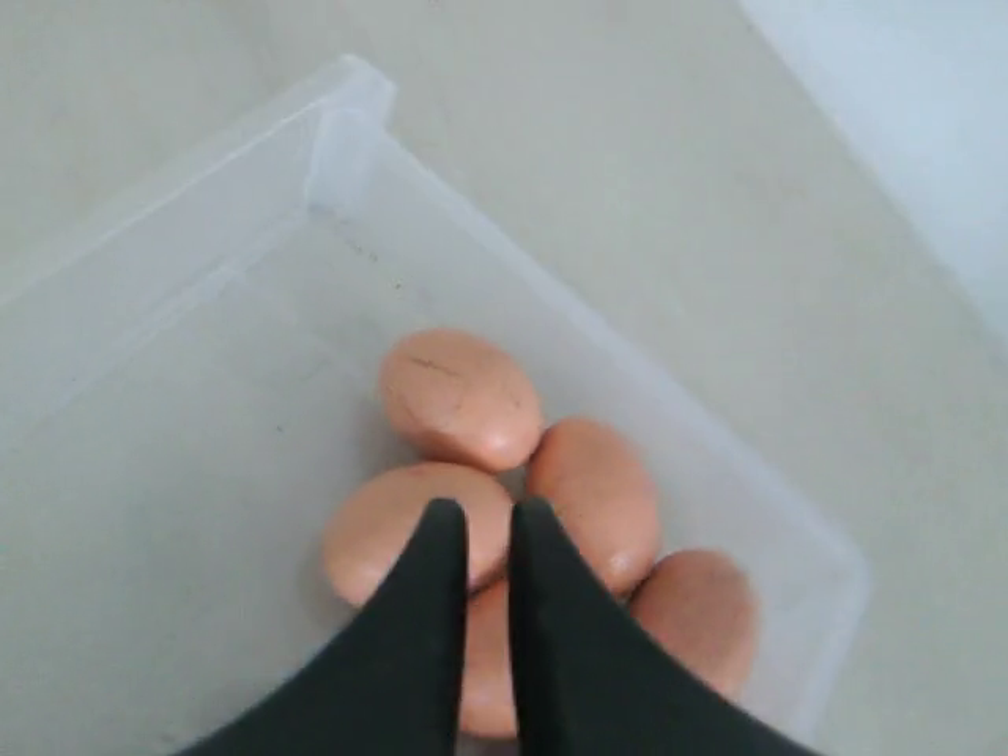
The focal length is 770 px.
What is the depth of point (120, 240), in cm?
23.3
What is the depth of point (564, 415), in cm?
29.0
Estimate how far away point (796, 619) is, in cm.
25.7
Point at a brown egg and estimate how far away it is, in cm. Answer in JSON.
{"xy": [457, 394], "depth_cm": 24.5}
